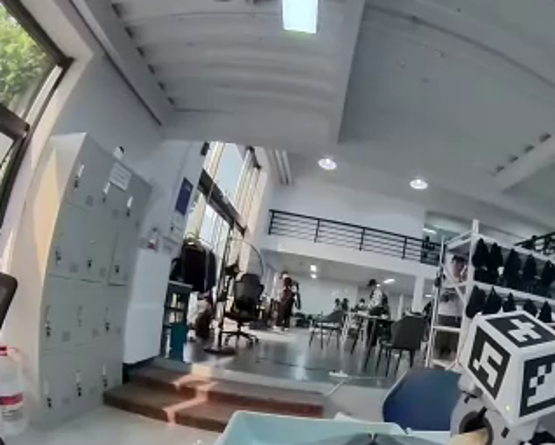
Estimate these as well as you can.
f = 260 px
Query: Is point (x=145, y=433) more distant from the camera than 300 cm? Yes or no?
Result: No.
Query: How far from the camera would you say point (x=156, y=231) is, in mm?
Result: About 2653 mm.
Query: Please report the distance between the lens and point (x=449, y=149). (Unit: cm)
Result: Looks like 248.8 cm.
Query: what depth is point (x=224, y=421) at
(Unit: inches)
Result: Maybe 63.2 in.
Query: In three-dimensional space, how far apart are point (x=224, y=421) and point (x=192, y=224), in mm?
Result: Straight line: 3636 mm.
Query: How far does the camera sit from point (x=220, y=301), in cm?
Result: Its depth is about 425.1 cm.
